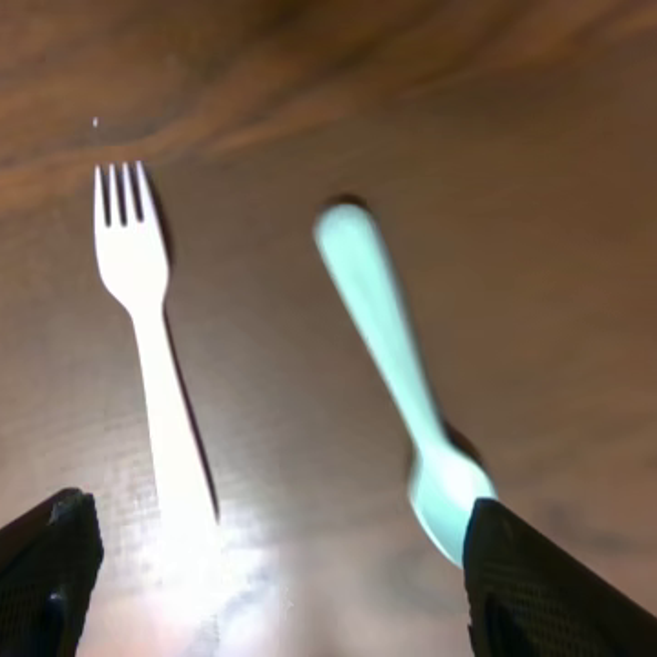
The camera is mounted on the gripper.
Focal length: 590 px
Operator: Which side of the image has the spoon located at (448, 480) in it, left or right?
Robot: Right
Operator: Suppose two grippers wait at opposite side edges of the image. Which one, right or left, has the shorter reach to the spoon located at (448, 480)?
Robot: Right
